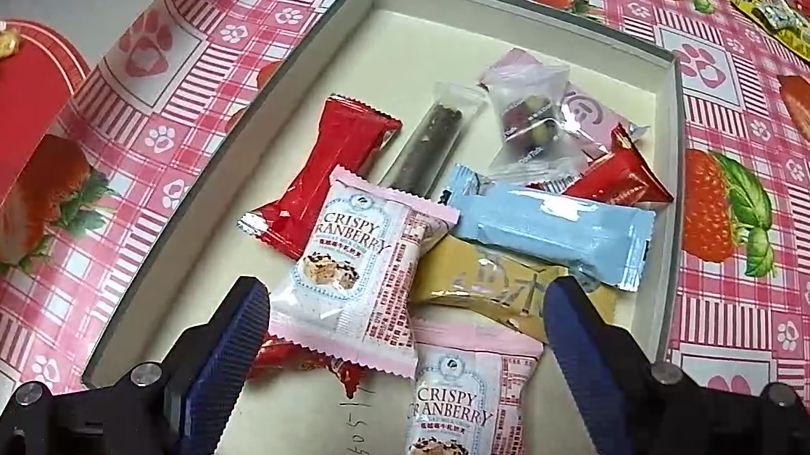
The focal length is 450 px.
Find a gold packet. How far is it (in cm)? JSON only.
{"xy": [482, 280], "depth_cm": 17.4}
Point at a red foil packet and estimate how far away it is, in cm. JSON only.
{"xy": [353, 132], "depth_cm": 21.3}
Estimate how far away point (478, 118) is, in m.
0.242
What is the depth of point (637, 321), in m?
0.174
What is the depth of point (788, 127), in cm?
24.8
